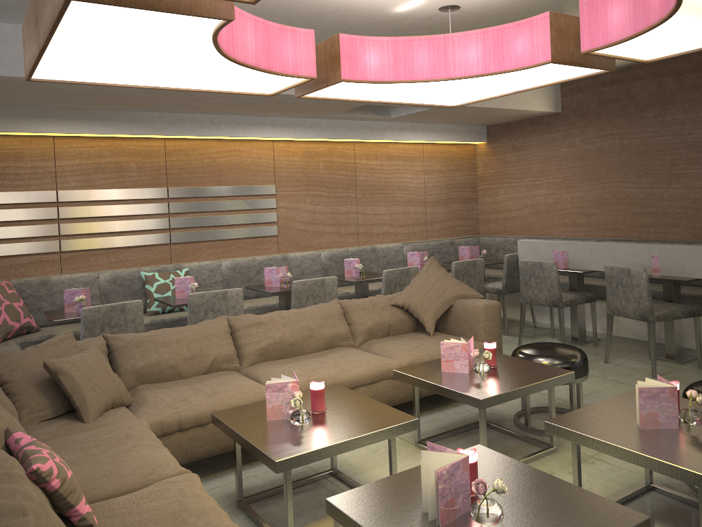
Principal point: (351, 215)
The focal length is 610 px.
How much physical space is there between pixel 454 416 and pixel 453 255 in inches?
140

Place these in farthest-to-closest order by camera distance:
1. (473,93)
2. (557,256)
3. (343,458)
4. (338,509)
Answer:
1. (557,256)
2. (473,93)
3. (343,458)
4. (338,509)

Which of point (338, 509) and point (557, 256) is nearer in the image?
point (338, 509)

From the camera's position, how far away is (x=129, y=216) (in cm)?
528

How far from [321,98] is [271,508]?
204 centimetres

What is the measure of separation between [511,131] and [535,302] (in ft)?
8.56

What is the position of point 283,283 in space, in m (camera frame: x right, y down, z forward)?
(-0.55, 0.55, 4.94)

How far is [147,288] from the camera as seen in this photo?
511cm

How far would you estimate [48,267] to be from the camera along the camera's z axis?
492cm

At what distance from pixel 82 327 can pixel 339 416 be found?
1919 millimetres

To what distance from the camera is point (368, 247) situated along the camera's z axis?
21.2 ft

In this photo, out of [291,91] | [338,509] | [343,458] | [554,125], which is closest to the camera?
[338,509]

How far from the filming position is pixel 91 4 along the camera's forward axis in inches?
66.8

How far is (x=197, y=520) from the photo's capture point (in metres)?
1.82

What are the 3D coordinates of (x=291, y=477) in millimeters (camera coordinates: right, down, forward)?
(-225, 981, 2269)

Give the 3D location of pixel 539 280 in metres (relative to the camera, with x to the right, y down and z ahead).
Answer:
(1.58, 0.55, 5.07)

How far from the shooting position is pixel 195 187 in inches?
220

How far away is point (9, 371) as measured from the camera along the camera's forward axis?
274 centimetres

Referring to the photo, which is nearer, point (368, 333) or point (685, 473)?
point (685, 473)

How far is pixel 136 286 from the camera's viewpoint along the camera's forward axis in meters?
5.13

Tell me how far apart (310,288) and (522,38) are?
2.48 meters

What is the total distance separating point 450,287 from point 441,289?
0.20 ft

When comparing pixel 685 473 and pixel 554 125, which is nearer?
pixel 685 473
